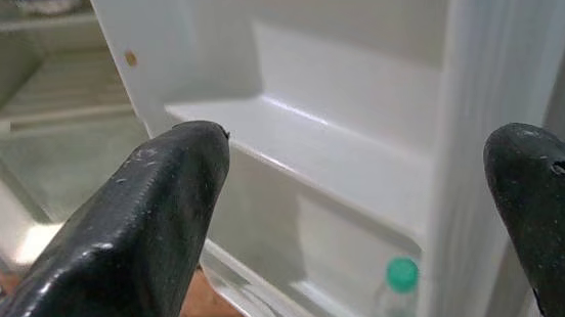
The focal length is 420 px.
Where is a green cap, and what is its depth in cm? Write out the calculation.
Position in the image: (401, 269)
Edges: (402, 257), (402, 292)
Apparent size = 292 - 257 = 35 px
True size ≈ 3.3 cm
Distance = focal length · true size / apparent size = 420 · 3.3 / 35 = 39.6 cm
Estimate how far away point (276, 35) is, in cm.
36.3
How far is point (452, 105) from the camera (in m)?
0.199
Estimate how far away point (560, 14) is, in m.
0.195
